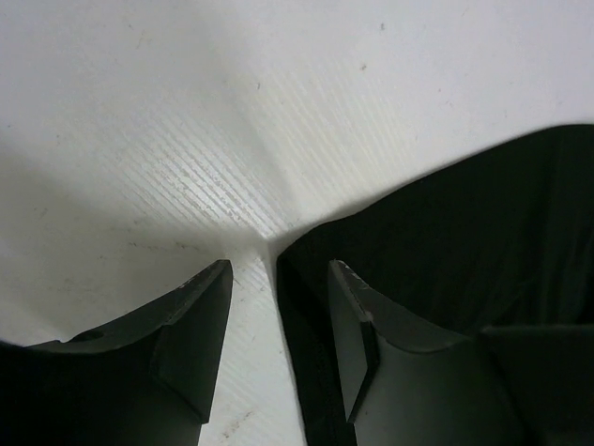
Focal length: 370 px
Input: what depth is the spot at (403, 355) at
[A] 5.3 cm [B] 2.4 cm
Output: [A] 5.3 cm
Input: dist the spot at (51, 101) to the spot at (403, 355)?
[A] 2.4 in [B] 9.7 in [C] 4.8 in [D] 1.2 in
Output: [C] 4.8 in
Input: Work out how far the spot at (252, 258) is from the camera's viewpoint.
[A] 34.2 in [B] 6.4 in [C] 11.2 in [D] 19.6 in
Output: [B] 6.4 in
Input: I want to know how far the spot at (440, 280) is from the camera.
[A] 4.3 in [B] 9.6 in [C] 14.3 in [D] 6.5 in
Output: [B] 9.6 in
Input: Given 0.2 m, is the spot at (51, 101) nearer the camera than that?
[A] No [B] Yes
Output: [B] Yes
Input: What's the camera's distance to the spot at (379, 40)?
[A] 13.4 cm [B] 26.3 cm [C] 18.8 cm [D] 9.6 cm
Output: [C] 18.8 cm
